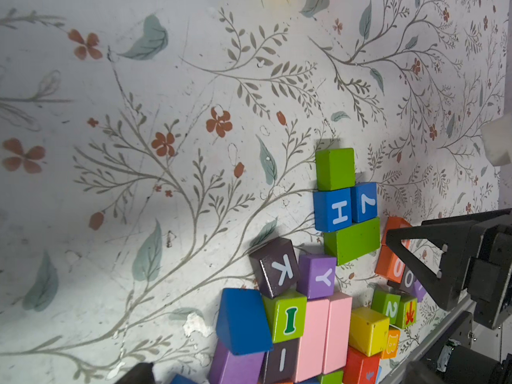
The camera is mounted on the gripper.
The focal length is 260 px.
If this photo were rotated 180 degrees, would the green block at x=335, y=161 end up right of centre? no
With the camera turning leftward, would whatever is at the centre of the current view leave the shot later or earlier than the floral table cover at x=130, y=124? earlier
